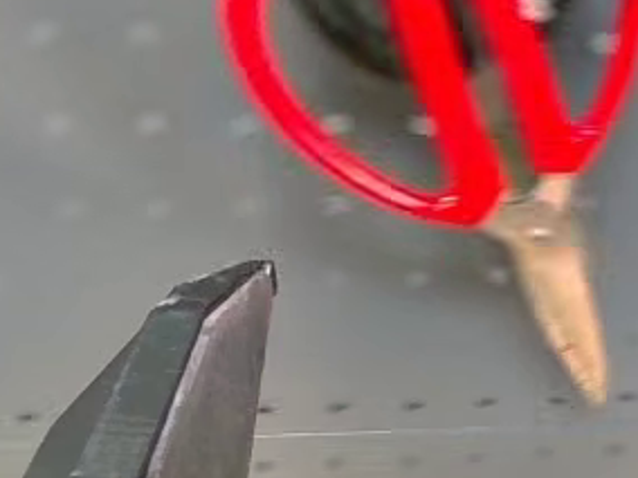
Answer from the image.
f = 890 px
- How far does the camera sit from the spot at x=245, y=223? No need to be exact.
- 250 mm
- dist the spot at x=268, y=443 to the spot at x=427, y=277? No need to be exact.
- 76 mm
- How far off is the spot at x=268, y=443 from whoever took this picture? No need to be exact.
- 282 mm
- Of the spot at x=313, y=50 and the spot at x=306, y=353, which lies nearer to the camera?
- the spot at x=313, y=50
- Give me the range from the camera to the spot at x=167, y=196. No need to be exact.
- 247 mm
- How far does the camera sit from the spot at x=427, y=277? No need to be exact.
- 256 mm
